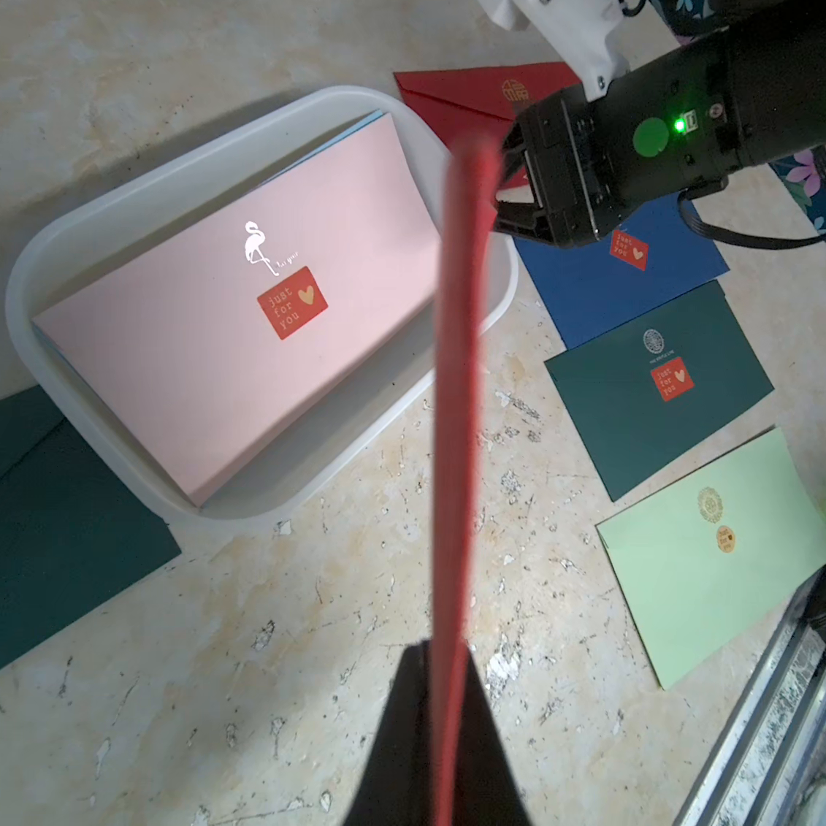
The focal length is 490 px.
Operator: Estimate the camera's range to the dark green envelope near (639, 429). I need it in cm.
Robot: 39cm
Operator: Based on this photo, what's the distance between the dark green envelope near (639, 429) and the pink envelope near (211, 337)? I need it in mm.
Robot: 312mm
